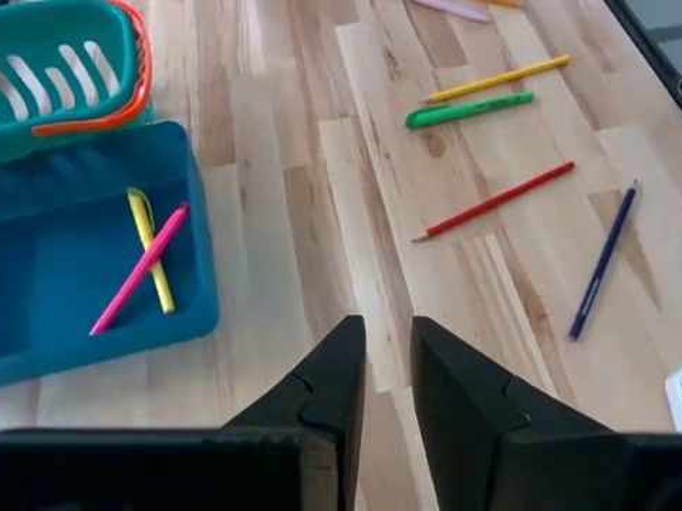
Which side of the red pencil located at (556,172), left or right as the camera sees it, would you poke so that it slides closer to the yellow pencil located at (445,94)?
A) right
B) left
A)
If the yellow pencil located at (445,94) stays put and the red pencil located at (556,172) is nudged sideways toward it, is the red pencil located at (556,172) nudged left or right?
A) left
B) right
A)
